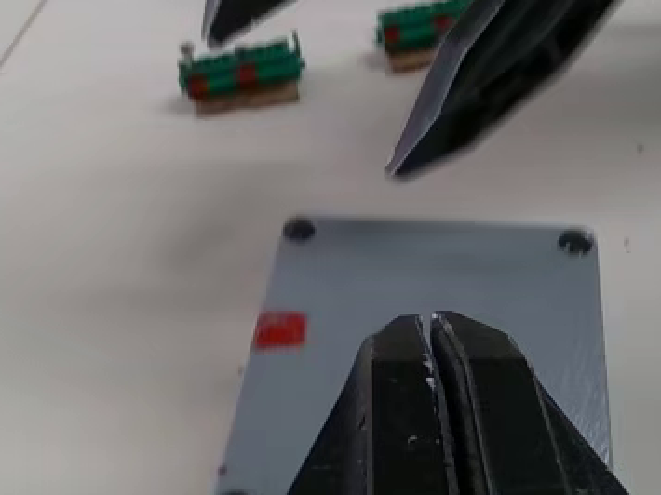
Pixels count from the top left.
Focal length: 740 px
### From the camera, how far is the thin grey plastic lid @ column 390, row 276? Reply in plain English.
The camera depth at the thin grey plastic lid @ column 390, row 276 is 6.2 inches.

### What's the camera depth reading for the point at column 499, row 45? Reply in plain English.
The depth of the point at column 499, row 45 is 5.7 inches.

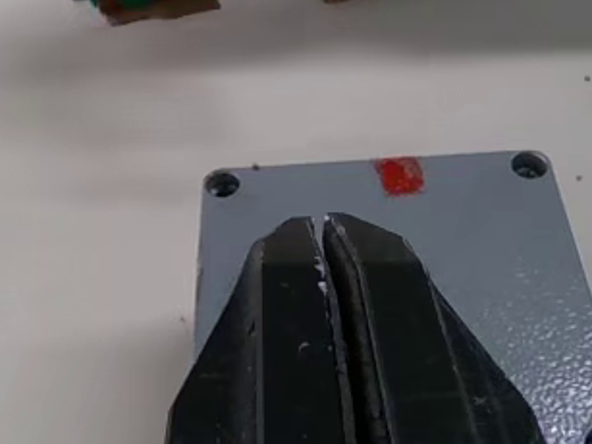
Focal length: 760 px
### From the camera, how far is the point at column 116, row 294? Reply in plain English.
The camera depth at the point at column 116, row 294 is 8.7 inches.

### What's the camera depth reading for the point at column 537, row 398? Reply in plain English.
The depth of the point at column 537, row 398 is 5.4 inches.

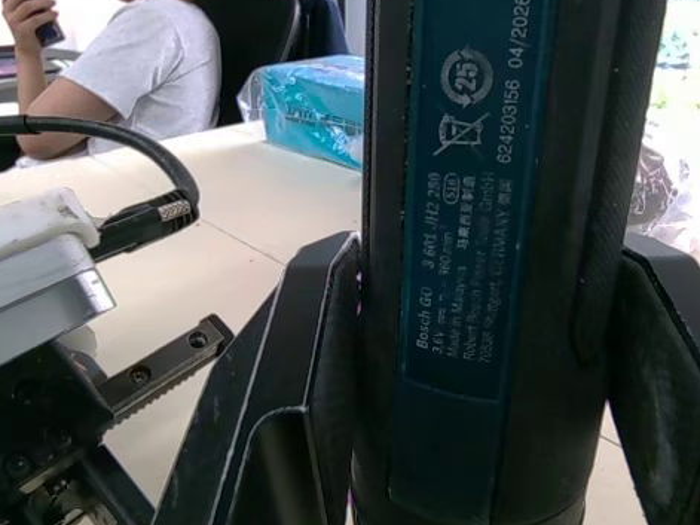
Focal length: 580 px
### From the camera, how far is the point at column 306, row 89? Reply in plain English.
The camera depth at the point at column 306, row 89 is 24.9 inches.

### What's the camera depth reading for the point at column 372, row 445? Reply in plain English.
The depth of the point at column 372, row 445 is 3.4 inches.

